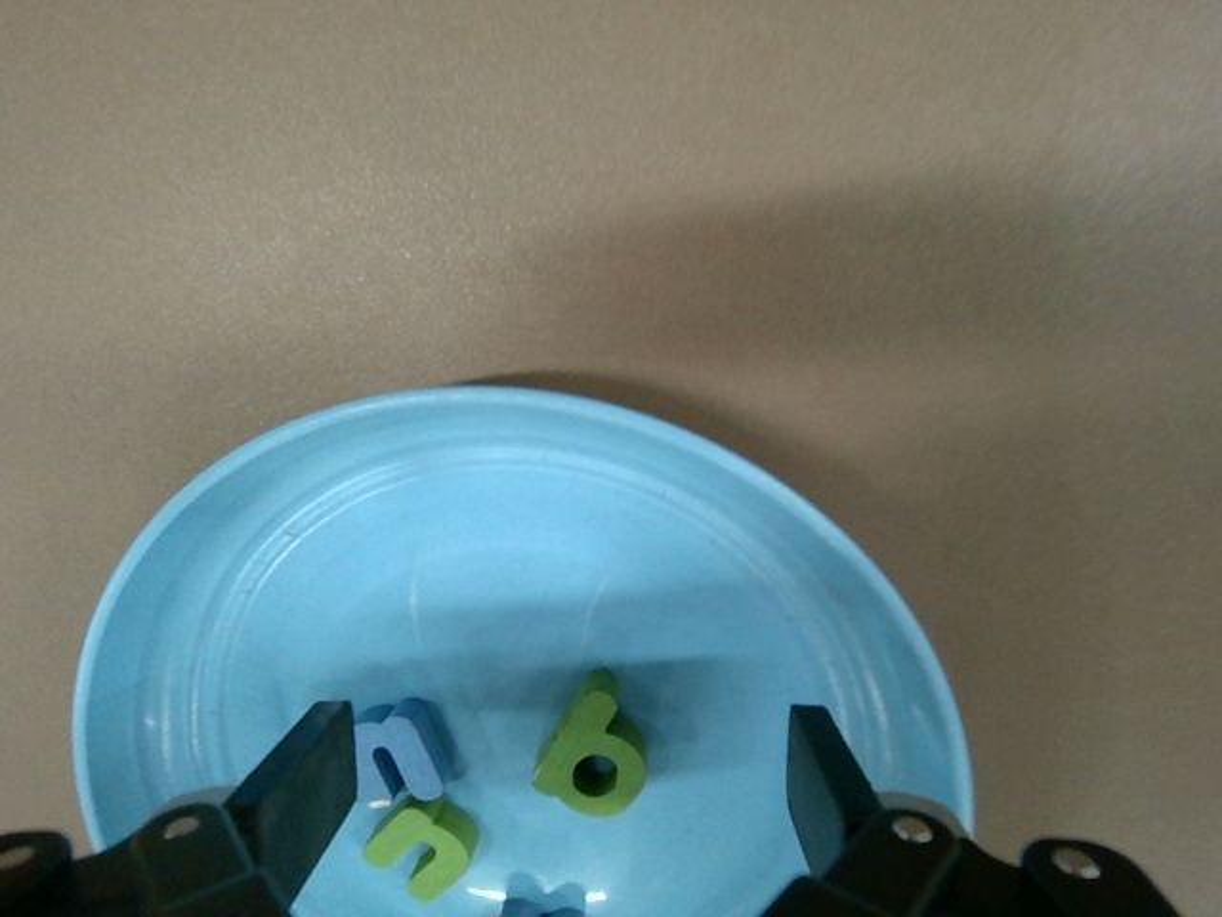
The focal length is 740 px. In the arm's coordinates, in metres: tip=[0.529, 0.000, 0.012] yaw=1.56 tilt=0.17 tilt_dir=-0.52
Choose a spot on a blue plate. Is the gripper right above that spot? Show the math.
Blue plate: at (478, 518)
Where the gripper would land: (574, 730)
Error right in the image ≈ -0.022 m
Error up in the image ≈ 0.049 m
Image right, in the arm's axes = (cos(yaw), sin(yaw)) = (cos(1.56), sin(1.56)) = (0.011, 1.000)
Image up, in the arm's axes = (-sin(yaw), cos(yaw)) = (-1.000, 0.011)
Move = error right × image right + error up × image up = -0.022 × (0.011, 1.000) + 0.049 × (-1.000, 0.011) = (-0.049, -0.021) m
Target = tip + move = (0.529, 0.000) + (-0.049, -0.021) = (0.480, -0.021) m
Length of the move = √((-0.049)² + (-0.021)²) = 0.053 m
Lined up (within 0.02 m)? 0.053 ≥ 0.02, so no
